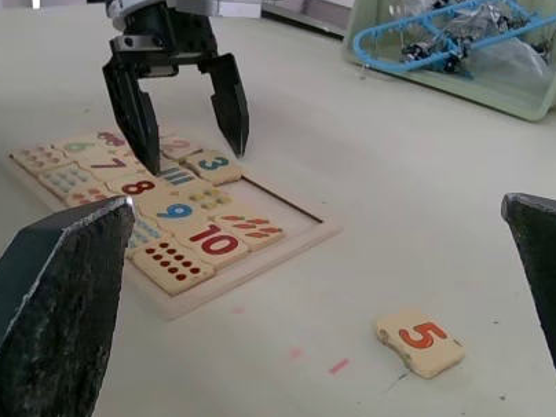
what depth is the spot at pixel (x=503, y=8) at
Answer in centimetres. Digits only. 69.0
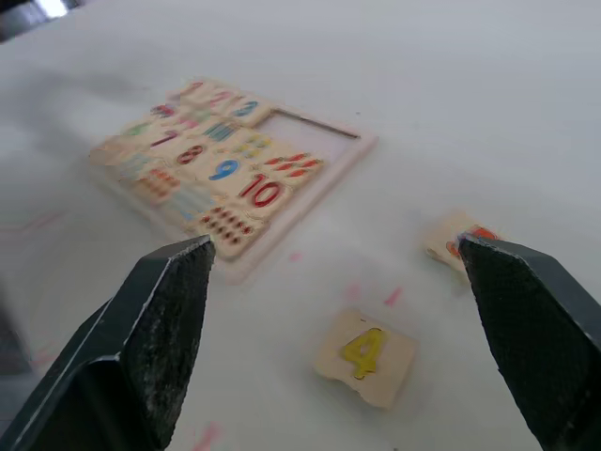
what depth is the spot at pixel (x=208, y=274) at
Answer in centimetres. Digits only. 10.0
